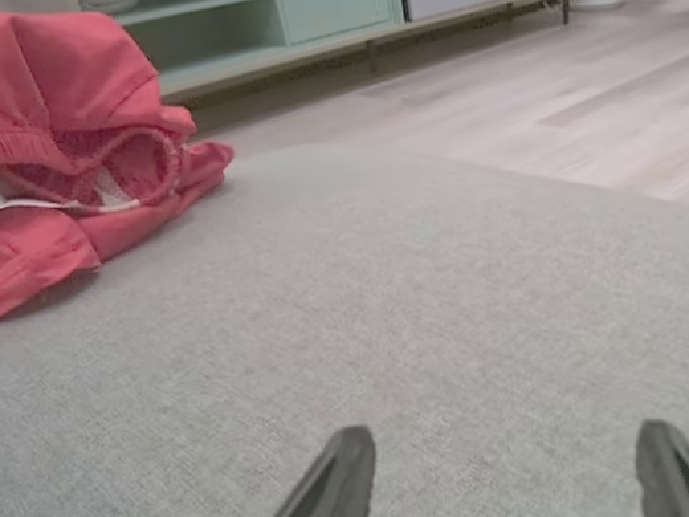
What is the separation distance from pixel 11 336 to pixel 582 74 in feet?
6.839

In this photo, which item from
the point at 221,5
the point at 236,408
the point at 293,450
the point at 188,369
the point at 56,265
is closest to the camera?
the point at 293,450

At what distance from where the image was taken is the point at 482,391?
0.207 m

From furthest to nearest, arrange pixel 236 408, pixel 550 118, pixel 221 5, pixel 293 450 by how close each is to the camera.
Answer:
pixel 221 5
pixel 550 118
pixel 236 408
pixel 293 450

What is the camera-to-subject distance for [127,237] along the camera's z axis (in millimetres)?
391

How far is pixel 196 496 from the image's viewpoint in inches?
7.84

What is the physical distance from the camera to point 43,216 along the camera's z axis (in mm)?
364

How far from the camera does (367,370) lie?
9.23 inches

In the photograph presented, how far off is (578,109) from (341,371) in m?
1.756

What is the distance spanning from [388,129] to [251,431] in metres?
1.739

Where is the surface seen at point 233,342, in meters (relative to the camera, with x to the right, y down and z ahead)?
(-0.043, 0.034, 0.275)

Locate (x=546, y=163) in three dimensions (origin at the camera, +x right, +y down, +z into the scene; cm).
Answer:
(45.1, -21.8, 148.1)

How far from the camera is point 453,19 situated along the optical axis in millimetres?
2489

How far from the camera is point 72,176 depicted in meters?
0.399

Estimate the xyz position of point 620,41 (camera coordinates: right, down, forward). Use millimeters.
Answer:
(1027, -818, 2478)

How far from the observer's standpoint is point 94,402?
26.1cm

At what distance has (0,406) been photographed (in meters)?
0.278

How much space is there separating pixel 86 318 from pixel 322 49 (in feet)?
6.543

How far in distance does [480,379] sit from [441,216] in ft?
0.518

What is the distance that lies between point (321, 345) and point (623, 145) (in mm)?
1448

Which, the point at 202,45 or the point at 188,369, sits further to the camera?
the point at 202,45

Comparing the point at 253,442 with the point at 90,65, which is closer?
the point at 253,442

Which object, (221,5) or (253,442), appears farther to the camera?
(221,5)
